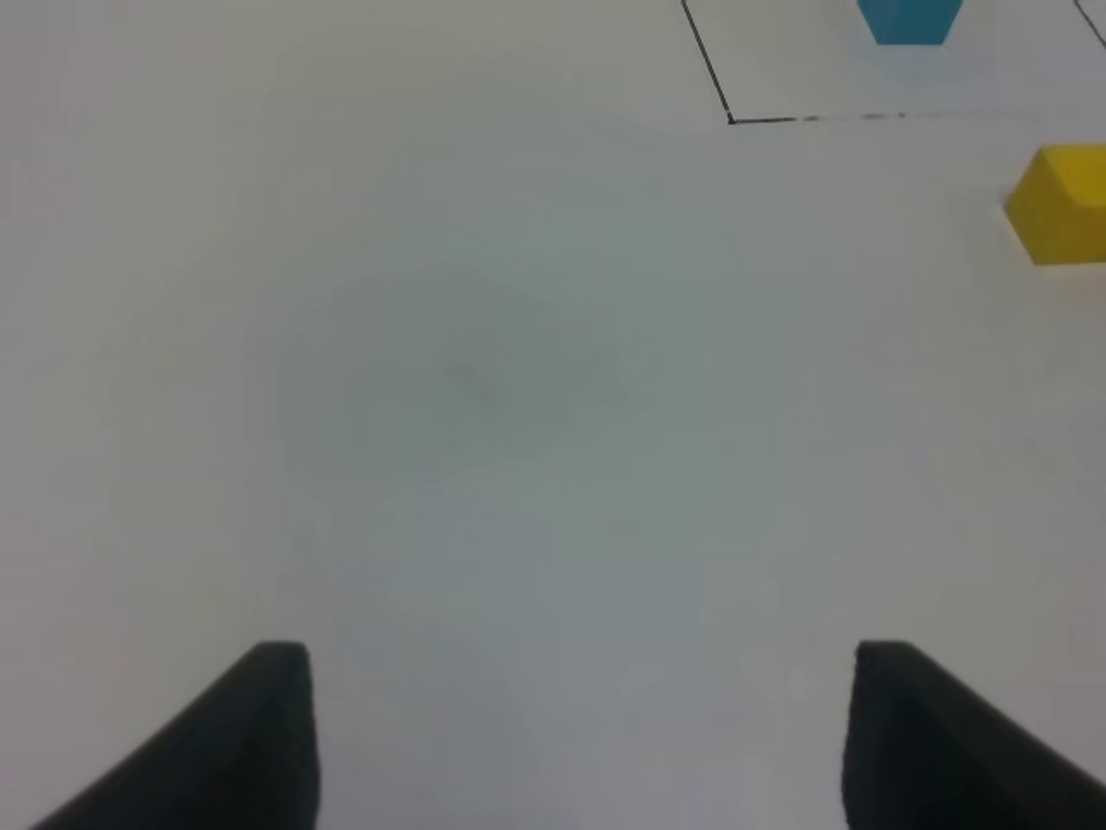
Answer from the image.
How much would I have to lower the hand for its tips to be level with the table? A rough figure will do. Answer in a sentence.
The tips are 216 mm up.
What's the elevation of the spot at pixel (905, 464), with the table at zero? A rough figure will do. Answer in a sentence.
It's 0 mm up.
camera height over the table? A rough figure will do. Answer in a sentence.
It's 333 mm up.
